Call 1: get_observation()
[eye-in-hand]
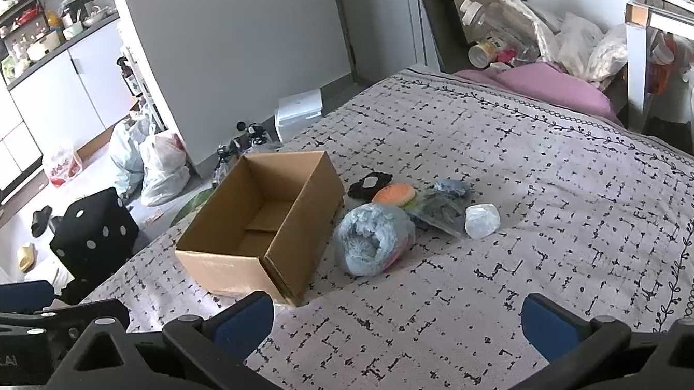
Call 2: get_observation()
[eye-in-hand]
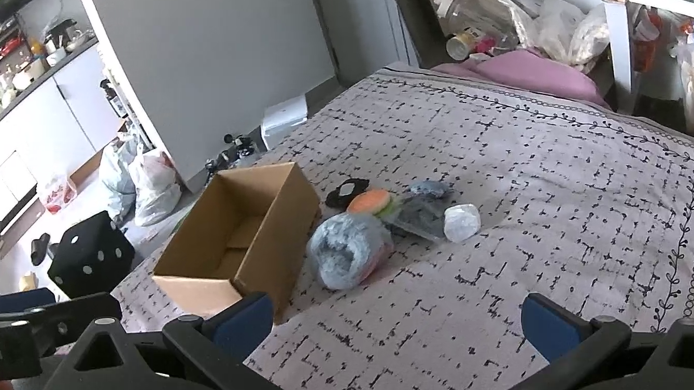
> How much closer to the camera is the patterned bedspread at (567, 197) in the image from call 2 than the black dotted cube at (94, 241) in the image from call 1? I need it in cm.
56.4 centimetres.
